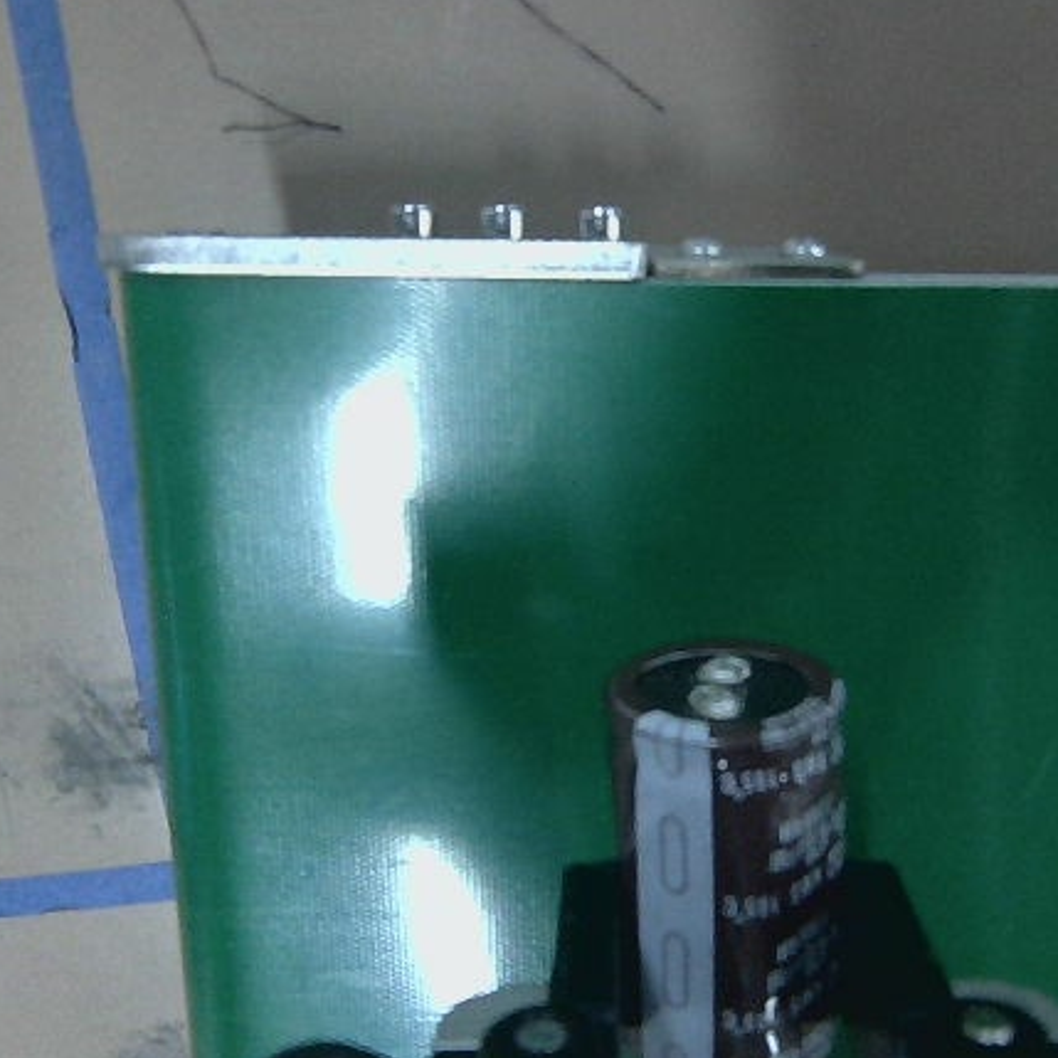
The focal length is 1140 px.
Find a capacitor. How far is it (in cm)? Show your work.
Pixel: (726, 723)
Endpoints: (623, 871), (843, 866)
Span in pixels = √((843 - 623)² + (871 - 866)²) = 220 px
Physical span ≈ 2.8 cm
Distance from the camera = focal length · physical span / span in pixels = 1140 · 2.8 / 220 = 14.5 cm
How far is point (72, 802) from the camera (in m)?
0.263
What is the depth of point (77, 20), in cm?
22.3
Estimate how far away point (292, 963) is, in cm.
19.6
